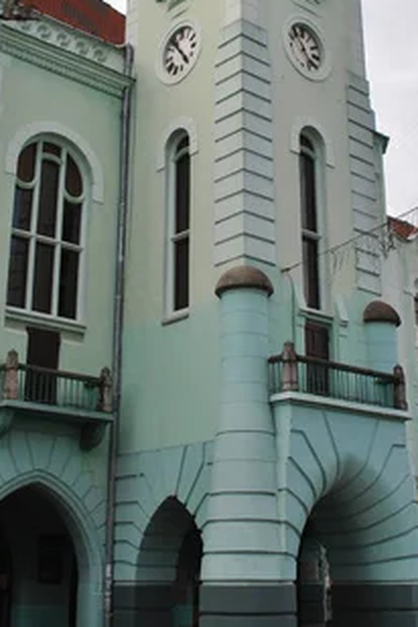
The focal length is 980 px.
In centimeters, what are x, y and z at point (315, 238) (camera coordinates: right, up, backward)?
(259, 182, -2358)

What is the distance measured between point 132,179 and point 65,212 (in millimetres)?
2024

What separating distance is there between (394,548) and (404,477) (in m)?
1.48

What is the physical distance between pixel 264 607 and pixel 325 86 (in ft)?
42.8

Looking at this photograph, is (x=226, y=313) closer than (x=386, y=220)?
Yes

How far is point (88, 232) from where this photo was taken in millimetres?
24062

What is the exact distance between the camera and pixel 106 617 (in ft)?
72.2

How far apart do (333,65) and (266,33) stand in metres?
2.72

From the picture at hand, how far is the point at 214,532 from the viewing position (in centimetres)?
1926

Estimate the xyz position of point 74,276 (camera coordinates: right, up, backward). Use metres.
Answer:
(-3.28, 0.90, -23.79)

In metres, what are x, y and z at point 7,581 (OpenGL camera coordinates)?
(-5.21, -6.84, -26.24)

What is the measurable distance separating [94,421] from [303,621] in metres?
11.2

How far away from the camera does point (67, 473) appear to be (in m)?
22.1

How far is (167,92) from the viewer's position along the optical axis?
24637 millimetres

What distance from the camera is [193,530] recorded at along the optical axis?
25316 millimetres

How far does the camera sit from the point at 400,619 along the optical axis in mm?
21159

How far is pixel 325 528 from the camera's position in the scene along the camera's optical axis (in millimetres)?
22482

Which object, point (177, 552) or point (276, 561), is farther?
point (177, 552)

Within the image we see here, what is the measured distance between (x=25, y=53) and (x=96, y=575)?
12336mm

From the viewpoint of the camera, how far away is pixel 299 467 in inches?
774
